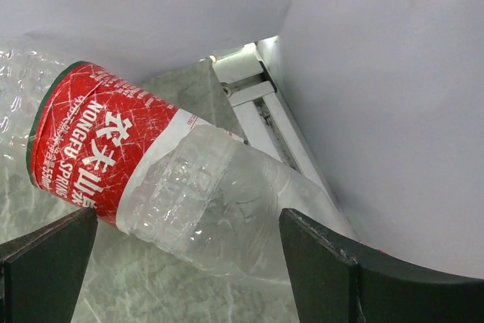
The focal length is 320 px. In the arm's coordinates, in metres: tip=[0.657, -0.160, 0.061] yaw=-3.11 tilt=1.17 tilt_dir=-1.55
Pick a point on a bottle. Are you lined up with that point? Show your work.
Bottle: pixel (110, 148)
Spot straight below the gripper: (187, 216)
Offset right in the image ~ -0.032 m
Offset up in the image ~ 0.025 m
Image right, in the arm's axes = (cos(yaw), sin(yaw)) = (cos(-3.11), sin(-3.11)) = (-1.000, -0.032)
Image up, in the arm's axes = (-sin(yaw), cos(yaw)) = (0.032, -1.000)
Move = offset right * image right + offset up * image up = -0.032 * (-1.000, -0.032) + 0.025 * (0.032, -1.000) = (0.033, -0.024) m
New position = tip + move = (0.657, -0.160) + (0.033, -0.024) = (0.690, -0.184) m
Length of the move = sqrt(0.033**2 + (-0.024)**2) = 0.041 m
Lined up (within 0.02 m)? 0.041 >= 0.02, so no
